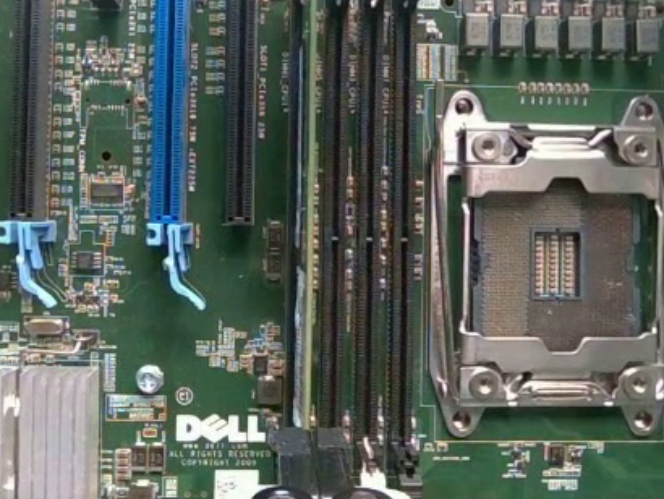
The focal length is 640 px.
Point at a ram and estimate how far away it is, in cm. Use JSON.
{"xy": [297, 214], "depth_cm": 19.0}
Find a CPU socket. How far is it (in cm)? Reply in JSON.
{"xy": [559, 256], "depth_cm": 19.2}
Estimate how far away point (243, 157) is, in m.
0.19
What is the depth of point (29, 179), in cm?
18.3
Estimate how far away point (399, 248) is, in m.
0.19
